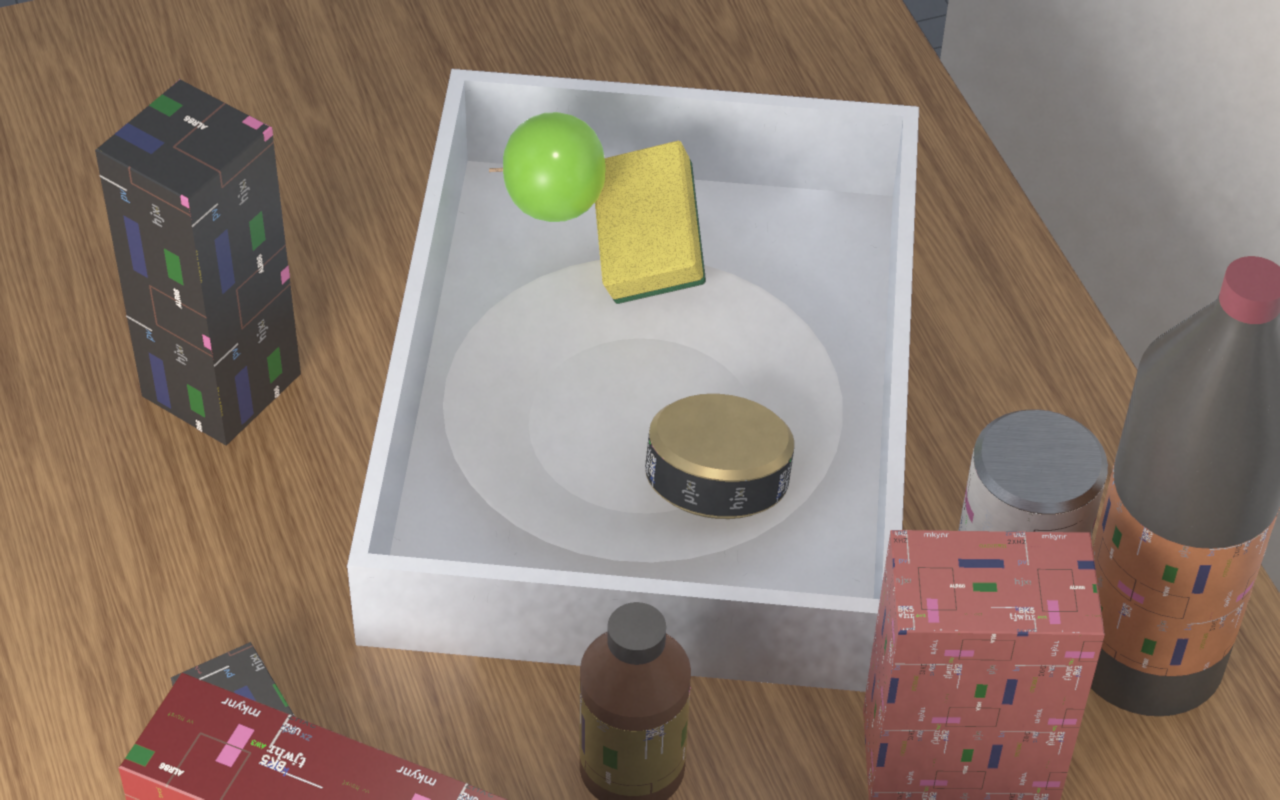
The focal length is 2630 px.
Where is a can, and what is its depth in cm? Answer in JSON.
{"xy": [719, 456], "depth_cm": 150.4}
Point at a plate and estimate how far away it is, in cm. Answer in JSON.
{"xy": [598, 392], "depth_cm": 160.5}
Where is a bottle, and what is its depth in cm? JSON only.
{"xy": [1191, 499], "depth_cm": 132.4}
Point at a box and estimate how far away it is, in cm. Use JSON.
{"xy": [980, 664], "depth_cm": 132.1}
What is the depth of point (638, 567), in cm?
152.5
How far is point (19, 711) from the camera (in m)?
1.455
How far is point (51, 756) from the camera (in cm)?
143.7
